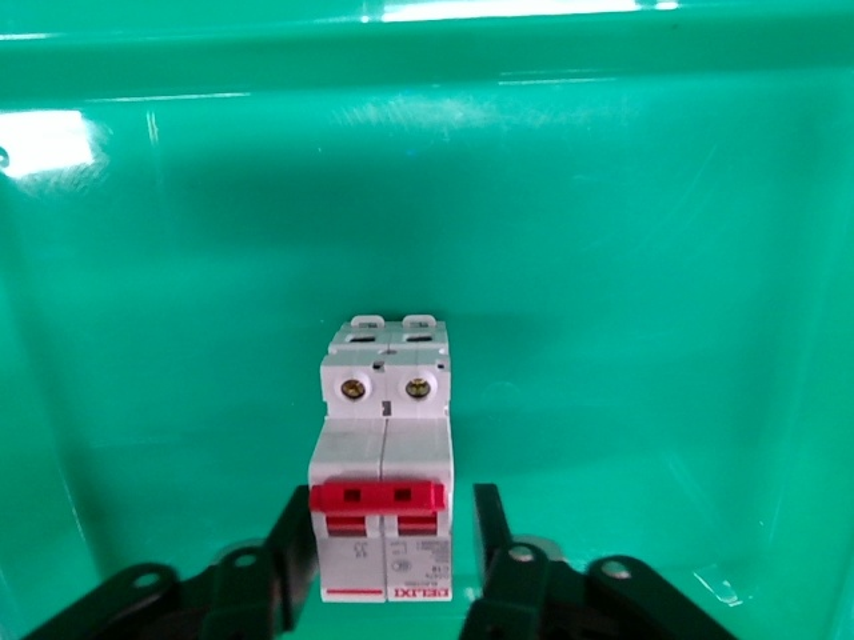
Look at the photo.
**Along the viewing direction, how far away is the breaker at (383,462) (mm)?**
131 millimeters

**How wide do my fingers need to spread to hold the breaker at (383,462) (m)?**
0.036 meters

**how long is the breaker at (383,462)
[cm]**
8.7 centimeters

